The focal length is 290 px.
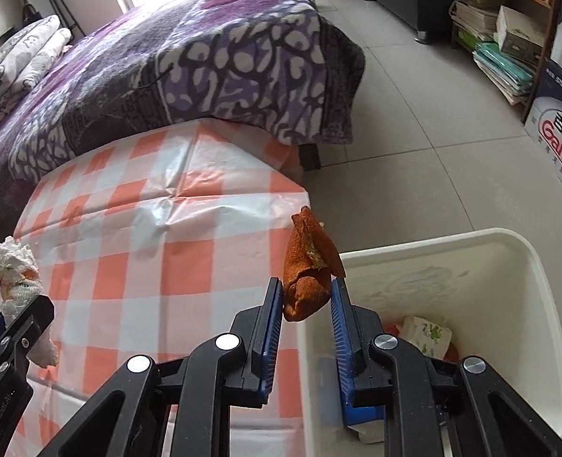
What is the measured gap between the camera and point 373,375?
6.9 cm

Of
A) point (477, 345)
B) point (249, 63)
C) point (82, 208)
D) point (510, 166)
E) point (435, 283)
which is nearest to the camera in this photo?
point (435, 283)

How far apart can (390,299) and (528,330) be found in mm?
167

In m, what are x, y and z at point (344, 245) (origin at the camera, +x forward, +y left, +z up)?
(0.539, -0.118, -0.031)

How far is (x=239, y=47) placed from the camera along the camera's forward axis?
38.8 cm

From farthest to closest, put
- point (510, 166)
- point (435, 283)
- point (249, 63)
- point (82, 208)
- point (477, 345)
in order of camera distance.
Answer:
1. point (510, 166)
2. point (249, 63)
3. point (82, 208)
4. point (477, 345)
5. point (435, 283)

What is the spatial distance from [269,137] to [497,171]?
51.7cm

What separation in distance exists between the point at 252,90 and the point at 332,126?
0.485 ft

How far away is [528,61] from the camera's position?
1.512ft

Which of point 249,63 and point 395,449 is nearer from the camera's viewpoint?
point 395,449

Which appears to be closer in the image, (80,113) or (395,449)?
(395,449)

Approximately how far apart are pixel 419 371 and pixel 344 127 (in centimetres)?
47.0

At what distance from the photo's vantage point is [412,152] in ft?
1.996

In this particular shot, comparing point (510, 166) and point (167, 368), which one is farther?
point (510, 166)

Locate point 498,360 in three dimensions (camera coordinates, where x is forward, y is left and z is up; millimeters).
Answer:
(246, -251, -162)

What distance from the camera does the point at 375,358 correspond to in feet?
0.243

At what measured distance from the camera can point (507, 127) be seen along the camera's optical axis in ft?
1.893

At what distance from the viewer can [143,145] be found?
0.414 meters

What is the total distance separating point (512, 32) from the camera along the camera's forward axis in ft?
1.408

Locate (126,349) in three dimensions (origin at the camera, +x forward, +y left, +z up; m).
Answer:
(0.245, 0.156, -0.121)

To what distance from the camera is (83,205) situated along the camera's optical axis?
362mm

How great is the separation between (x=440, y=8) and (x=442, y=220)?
2.736ft

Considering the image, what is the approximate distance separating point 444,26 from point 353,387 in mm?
1208
